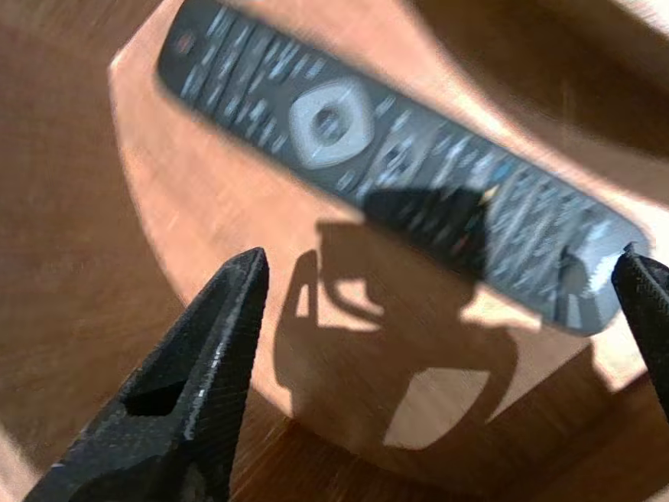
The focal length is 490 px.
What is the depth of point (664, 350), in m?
0.10
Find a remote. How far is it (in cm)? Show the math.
Position in the image: (394, 161)
Endpoints: (366, 218), (428, 108)
Apparent span = √((428 - 366)² + (218 - 108)²) = 126 px
True span ≈ 4.9 cm
Distance = focal length · true span / apparent span = 490 · 4.9 / 126 = 19.1 cm
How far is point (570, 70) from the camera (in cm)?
18.7
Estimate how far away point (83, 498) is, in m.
0.06
